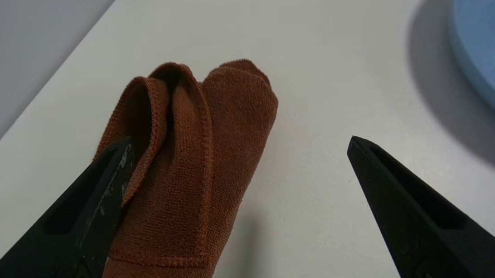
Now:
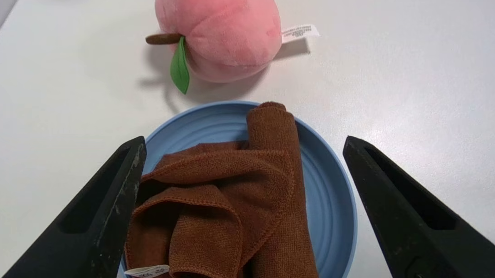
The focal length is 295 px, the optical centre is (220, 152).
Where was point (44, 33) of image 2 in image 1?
out of view
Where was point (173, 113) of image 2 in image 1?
out of view
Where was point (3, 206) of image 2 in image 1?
[254, 18]
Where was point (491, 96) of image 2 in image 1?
out of view
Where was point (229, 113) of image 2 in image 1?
out of view
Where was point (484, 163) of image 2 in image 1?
out of view
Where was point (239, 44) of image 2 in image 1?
out of view
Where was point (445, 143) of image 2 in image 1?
out of view
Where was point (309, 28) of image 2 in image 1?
out of view
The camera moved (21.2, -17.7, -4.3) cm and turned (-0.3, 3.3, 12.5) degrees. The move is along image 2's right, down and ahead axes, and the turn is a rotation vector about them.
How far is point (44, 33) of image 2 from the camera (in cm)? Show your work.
In image 1: out of view, so can't triangulate
Depth ≈ 36.9 cm
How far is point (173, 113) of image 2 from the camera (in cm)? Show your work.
In image 1: out of view, so can't triangulate
Depth ≈ 30.7 cm
